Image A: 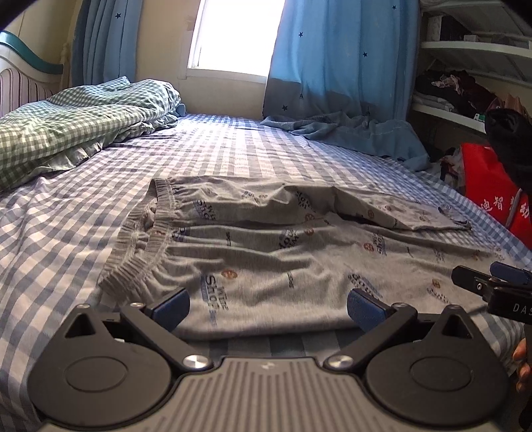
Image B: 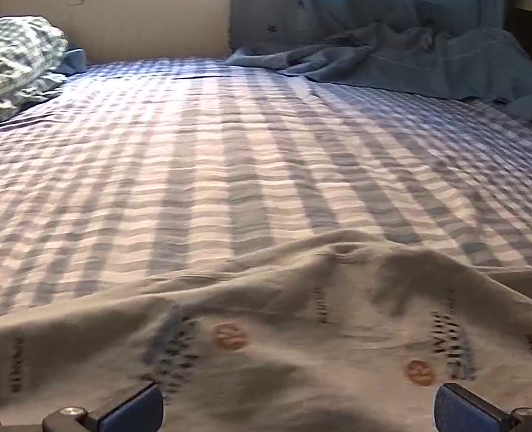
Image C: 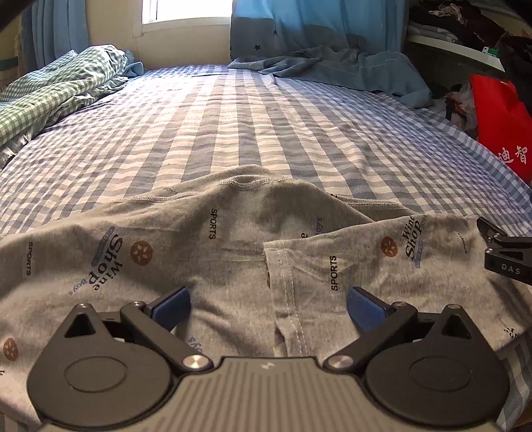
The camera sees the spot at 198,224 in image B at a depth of thirty-five centimetres.
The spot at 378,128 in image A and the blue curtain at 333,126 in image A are thirty-three centimetres apart.
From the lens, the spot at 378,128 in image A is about one hundred twenty-seven centimetres away.
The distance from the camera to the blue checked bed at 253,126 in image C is thirty-eight centimetres.
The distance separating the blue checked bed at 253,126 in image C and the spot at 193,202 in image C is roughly twenty-five centimetres.
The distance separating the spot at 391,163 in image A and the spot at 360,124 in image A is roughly forty-eight centimetres.
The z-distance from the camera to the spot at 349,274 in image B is twenty-five centimetres.
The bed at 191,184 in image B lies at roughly forty-two centimetres from the camera.
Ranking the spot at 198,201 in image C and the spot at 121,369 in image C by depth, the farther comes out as the spot at 198,201 in image C.
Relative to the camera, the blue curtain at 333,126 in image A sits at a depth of one hundred nineteen centimetres.
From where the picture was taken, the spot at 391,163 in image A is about one hundred three centimetres away.
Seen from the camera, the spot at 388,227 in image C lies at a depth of eighteen centimetres.
